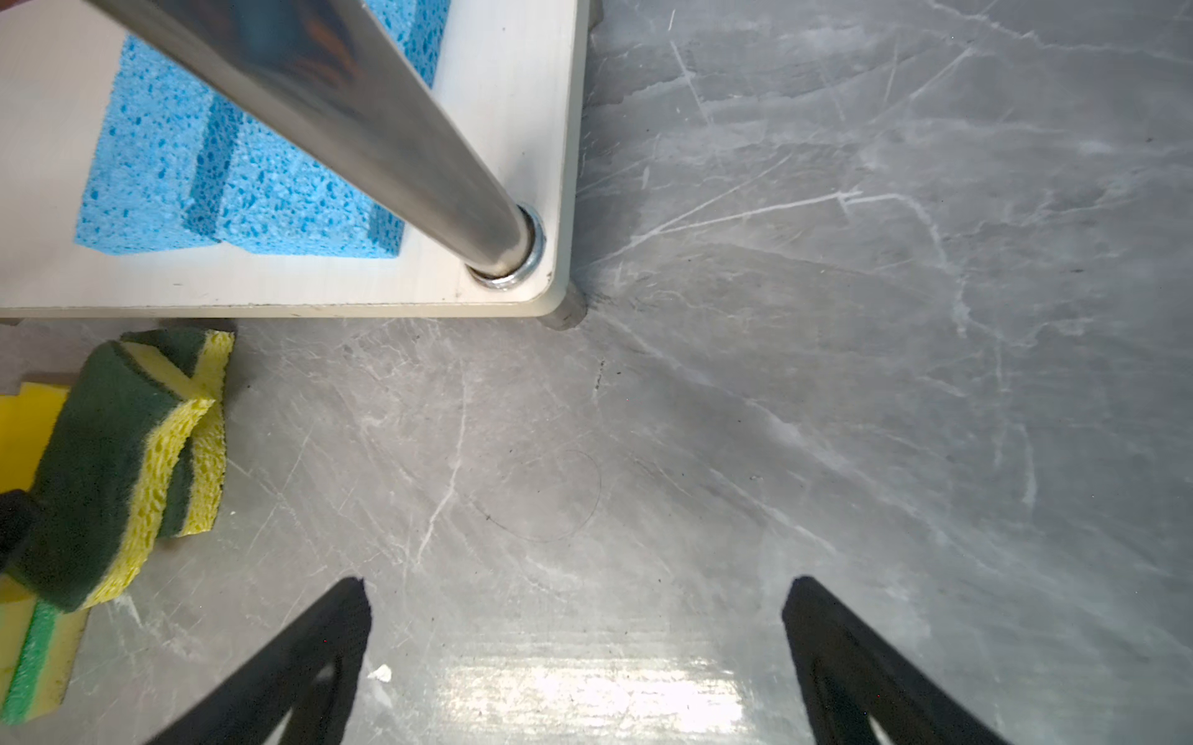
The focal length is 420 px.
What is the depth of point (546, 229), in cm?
14.3
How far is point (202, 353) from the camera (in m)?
0.249
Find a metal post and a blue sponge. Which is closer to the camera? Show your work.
Metal post: at (304, 60), depth ≈ 6.8 cm
Blue sponge: at (196, 177), depth ≈ 17.7 cm
Comparison: 6.8 < 17.7
Answer: metal post
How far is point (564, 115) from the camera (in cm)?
14.9
